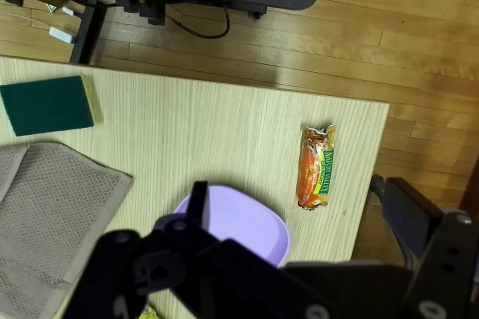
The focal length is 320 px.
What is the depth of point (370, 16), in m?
1.08
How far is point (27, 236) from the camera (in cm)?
51.1
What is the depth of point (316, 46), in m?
1.11
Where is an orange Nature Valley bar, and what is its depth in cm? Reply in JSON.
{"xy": [315, 170], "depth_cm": 45.7}
